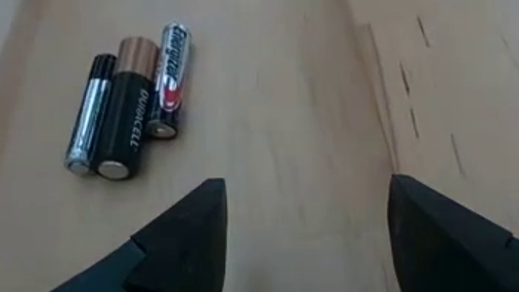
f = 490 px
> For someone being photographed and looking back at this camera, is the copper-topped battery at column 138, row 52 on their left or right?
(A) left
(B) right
B
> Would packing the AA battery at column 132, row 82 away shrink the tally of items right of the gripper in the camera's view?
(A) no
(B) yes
A
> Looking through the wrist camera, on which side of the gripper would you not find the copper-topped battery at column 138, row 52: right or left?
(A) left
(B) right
B
